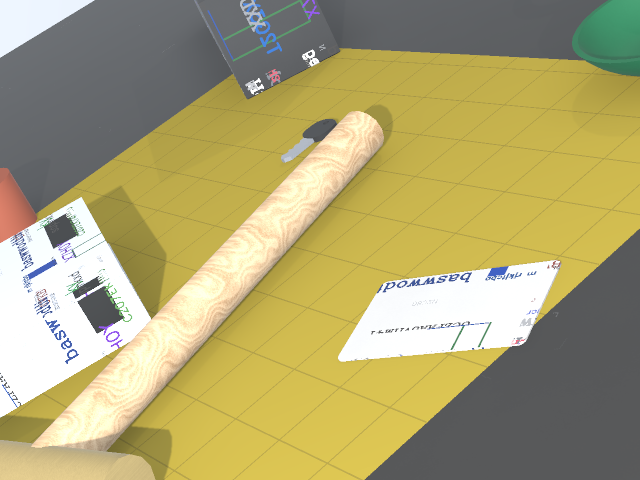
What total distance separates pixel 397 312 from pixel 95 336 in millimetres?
163

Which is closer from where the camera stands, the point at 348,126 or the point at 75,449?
the point at 75,449

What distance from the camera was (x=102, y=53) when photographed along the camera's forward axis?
1138 millimetres

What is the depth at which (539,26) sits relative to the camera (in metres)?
0.780

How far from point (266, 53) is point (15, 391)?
312mm

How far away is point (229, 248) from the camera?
646 mm

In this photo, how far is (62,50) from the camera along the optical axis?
120.4 centimetres

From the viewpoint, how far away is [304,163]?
692 millimetres

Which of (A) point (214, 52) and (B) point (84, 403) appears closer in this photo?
(B) point (84, 403)

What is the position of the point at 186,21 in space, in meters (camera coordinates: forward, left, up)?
(1.110, 0.107, 0.176)

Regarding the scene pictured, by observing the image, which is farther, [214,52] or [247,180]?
[214,52]

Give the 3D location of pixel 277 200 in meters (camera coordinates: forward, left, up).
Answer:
(0.669, 0.021, 0.019)

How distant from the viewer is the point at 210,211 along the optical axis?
759 mm

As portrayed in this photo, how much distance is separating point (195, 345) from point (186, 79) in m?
0.400

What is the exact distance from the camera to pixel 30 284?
27.26 inches

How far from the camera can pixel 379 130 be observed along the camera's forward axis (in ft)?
2.352

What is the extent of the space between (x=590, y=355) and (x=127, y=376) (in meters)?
0.203

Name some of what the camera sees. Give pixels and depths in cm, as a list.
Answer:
- key [310,137]: 77.8 cm
